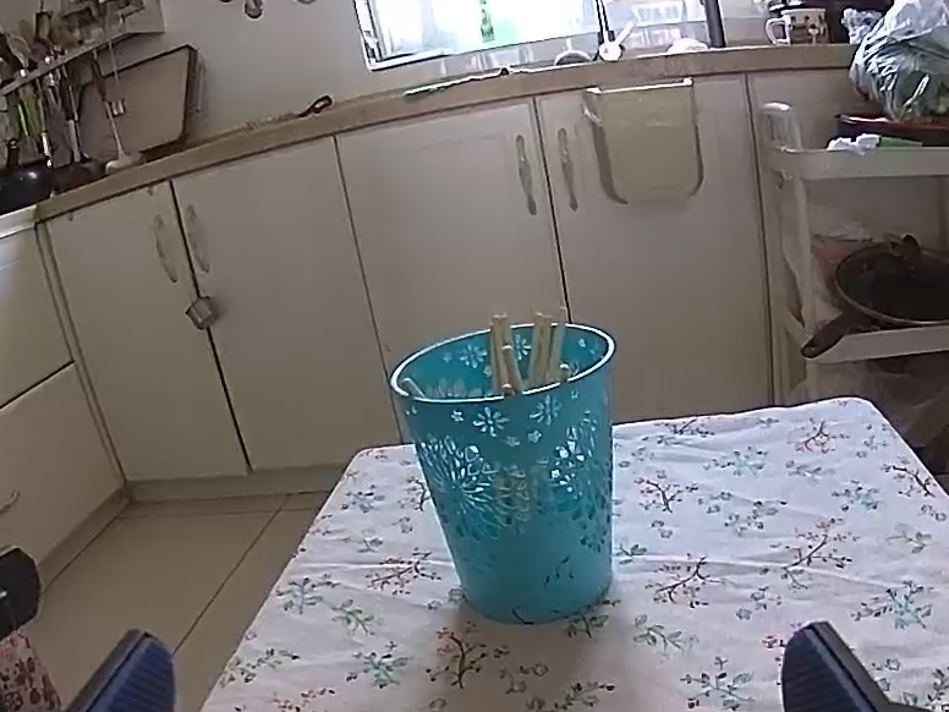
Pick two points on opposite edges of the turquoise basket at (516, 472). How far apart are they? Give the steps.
Actual span ≈ 10.7 cm
Edge pixels: (427, 483), (611, 469)
Span in pixels = √((611 - 427)² + (483 - 469)²) = 185 px
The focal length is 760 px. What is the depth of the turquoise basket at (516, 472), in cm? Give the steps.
Distance from the camera = focal length × actual span / span in pixels = 760 × 10.7 / 185 = 44.0 cm
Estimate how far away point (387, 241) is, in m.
1.34
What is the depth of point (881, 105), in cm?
92.2
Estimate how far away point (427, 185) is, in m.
1.29
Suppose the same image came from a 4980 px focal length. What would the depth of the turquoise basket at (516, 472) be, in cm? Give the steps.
Distance from the camera = focal length × actual span / span in pixels = 4980 × 10.7 / 185 = 288.0 cm
